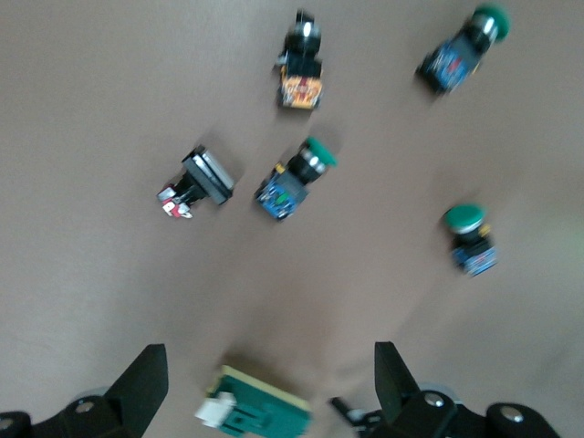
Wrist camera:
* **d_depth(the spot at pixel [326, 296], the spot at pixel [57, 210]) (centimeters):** 8.5
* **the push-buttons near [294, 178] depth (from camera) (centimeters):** 31.8
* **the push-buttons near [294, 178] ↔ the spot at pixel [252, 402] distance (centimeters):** 23.8
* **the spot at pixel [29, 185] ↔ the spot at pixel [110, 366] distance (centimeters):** 19.7
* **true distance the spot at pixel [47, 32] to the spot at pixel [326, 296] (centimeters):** 34.7
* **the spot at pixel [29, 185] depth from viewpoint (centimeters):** 30.1
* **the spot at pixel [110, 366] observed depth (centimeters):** 36.5
